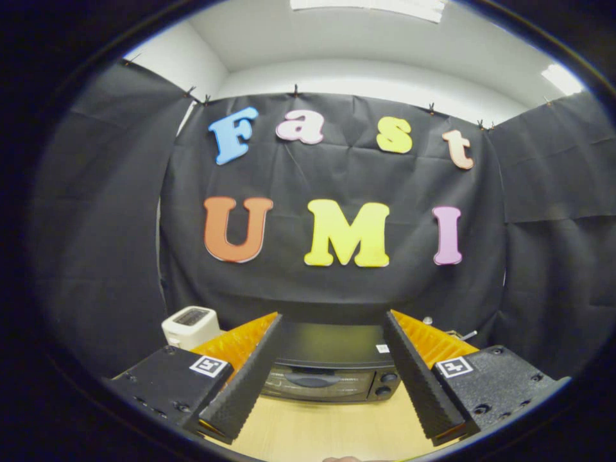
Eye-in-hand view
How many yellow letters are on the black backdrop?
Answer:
Two.
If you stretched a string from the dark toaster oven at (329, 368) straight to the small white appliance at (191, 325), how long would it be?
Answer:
420 mm
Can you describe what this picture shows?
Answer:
A fisheye view past two gripper fingers shows a dark toaster oven and a small white appliance on a light wooden surface, in front of a black cloth backdrop with colorful letters spelling "Fast UMI".
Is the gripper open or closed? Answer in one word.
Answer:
Open
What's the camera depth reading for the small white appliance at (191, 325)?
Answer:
488 mm
